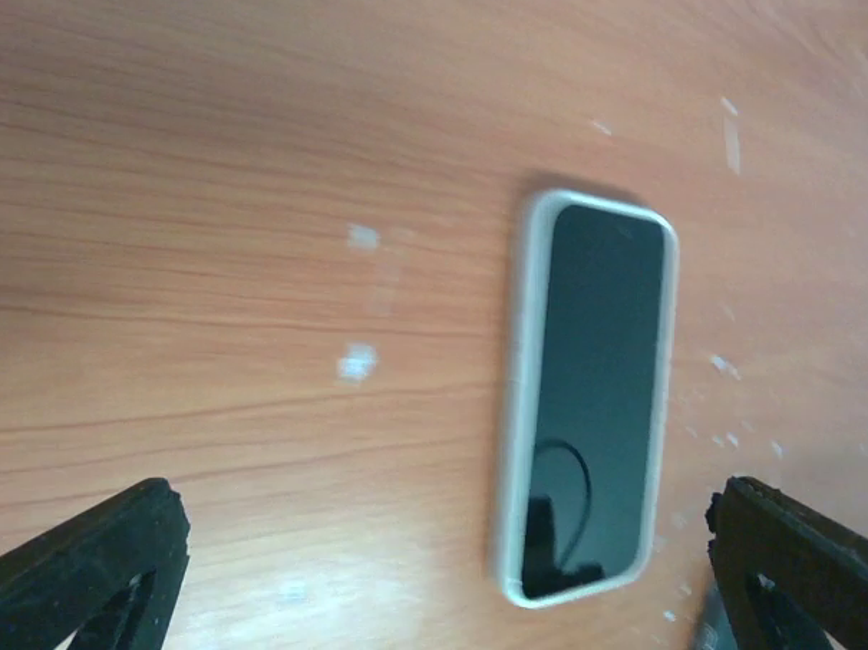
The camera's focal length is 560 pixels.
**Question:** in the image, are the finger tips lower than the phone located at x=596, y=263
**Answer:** Yes.

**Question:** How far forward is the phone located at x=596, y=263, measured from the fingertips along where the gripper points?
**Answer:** I'd say 12.6 cm.

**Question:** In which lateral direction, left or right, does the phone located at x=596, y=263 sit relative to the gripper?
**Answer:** Right, as far as I can tell.

